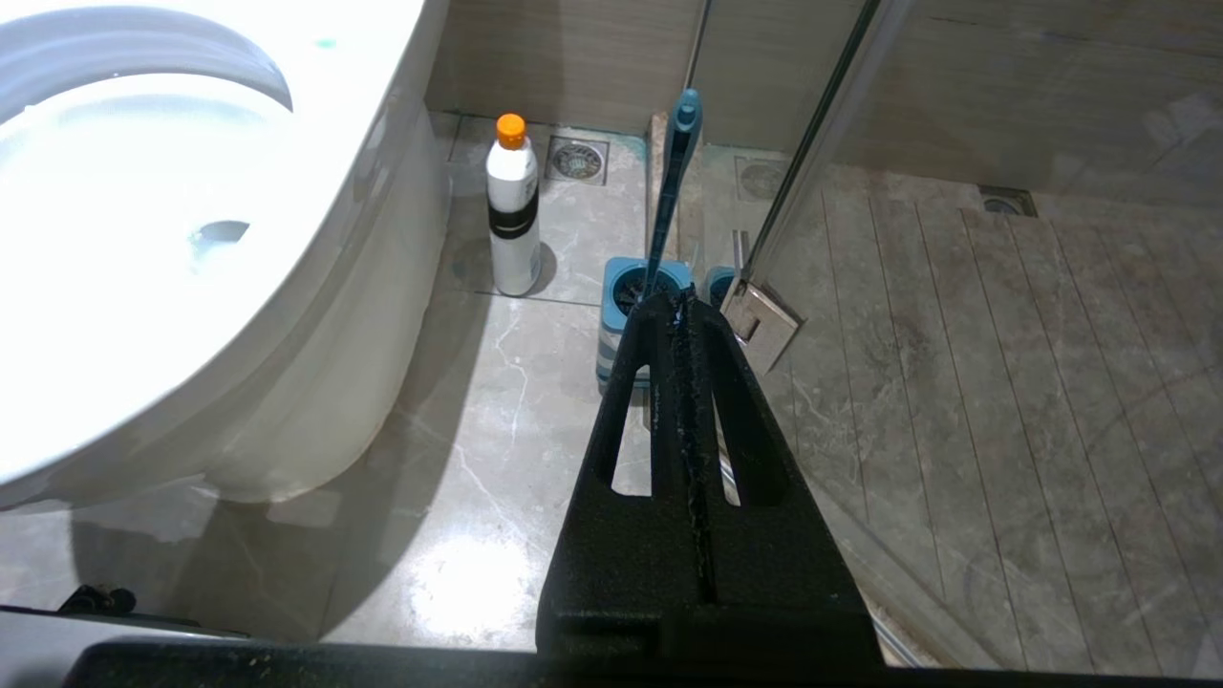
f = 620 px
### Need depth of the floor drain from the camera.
Estimated at 1009 mm.

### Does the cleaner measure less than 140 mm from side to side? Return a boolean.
true

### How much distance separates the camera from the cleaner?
Roughly 726 mm.

